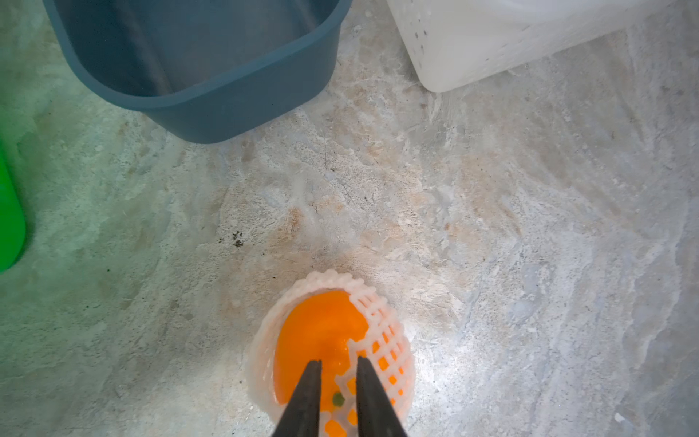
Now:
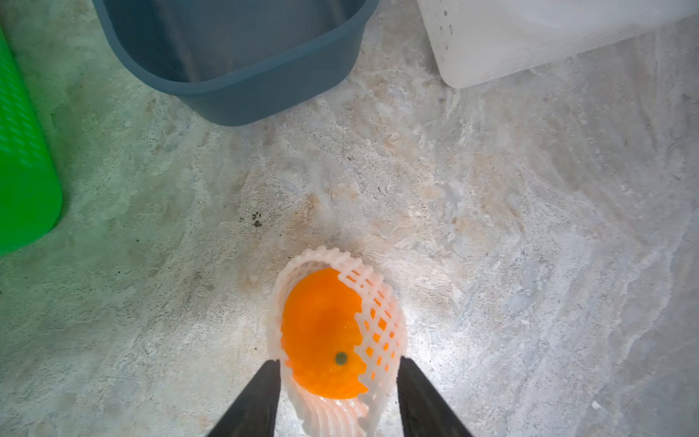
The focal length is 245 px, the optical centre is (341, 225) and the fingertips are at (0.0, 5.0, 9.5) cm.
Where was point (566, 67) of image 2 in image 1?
[544, 66]
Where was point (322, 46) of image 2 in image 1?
[293, 53]
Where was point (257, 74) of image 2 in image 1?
[226, 84]
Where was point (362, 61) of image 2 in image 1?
[339, 72]
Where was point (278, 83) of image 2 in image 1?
[251, 94]
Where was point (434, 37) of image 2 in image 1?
[410, 44]
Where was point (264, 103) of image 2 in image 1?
[239, 117]
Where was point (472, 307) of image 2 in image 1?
[474, 317]
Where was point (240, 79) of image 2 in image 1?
[208, 90]
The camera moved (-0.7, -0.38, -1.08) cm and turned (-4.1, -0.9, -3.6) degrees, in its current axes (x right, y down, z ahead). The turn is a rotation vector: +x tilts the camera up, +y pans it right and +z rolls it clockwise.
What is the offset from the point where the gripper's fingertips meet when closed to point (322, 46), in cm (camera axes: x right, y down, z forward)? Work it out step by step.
Match in image 1: (293, 53)
Lens distortion: small
Without the rotation = (293, 53) rotated by (4.1, 0.9, 3.6) degrees = (306, 23)
Parallax in y = 23 − 46 = -23 px
Pixels from centre = 23 − 225 = -202 px
Depth = (focal length × move down − pixels from centre × move ahead) ÷ parallax = (245 × (-0.38) − (-202) × (-1.08)) ÷ (-23) = (-93.1 − 218.16) ÷ (-23) = -311.26 ÷ (-23) = 13.5 cm
Right of the camera ≈ -1.1 cm
Down from the camera ≈ -9.3 cm
From the fingertips = (right, down, depth) − fingertips = (-1.1, -9.3, 13.5) − (0.0, 5.0, 9.5) = (-1.1, -14.3, 4.0) cm
Would closing now pinch that exact spot? no
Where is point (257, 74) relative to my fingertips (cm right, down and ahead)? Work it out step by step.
Match in image 1: (226, 84)
Lens distortion: small
Without the rotation = (226, 84) rotated by (4.1, 0.9, 3.6) degrees = (235, 53)
Parallax in x = 235 − 257 = -22 px
Pixels from centre = 235 − 341 = -106 px
Depth = (focal length × move right − pixels from centre × move ahead) ÷ parallax = (245 × (-0.7) − (-106) × (-1.08)) ÷ (-22) = (-171.5 − 114.48) ÷ (-22) = -285.98 ÷ (-22) = 13.0 cm
Right of the camera ≈ -4.5 cm
Down from the camera ≈ -7.6 cm
From the fingertips = (right, down, depth) − fingertips = (-4.5, -7.6, 13.0) − (0.0, 5.0, 9.5) = (-4.5, -12.6, 3.5) cm
Would closing now pinch that exact spot? no
